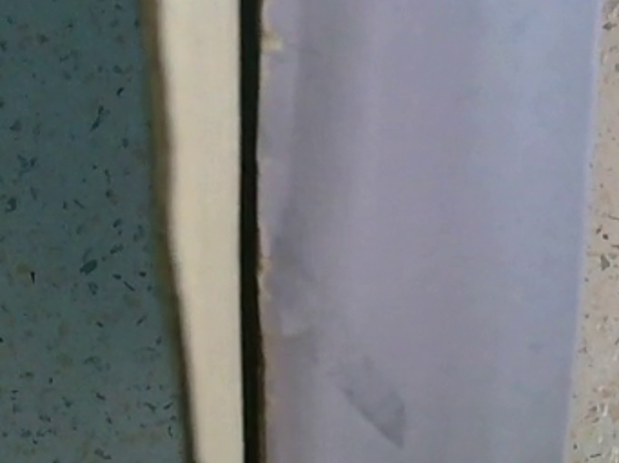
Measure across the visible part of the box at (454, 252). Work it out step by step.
Actual size ≈ 2.6 cm
Edges: (262, 239), (580, 262)
Size in pixels = √((580 − 262)² + (262 − 239)²) = 319 px
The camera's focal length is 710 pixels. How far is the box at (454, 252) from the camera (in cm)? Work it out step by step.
Depth = focal length × actual size ÷ size in pixels = 710 × 2.6 ÷ 319 = 5.8 cm
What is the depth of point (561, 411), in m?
0.061
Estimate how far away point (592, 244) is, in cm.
19.2
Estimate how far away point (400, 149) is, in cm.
5.5
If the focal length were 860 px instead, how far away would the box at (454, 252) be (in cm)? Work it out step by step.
Depth = focal length × actual size ÷ size in pixels = 860 × 2.6 ÷ 319 = 7.0 cm
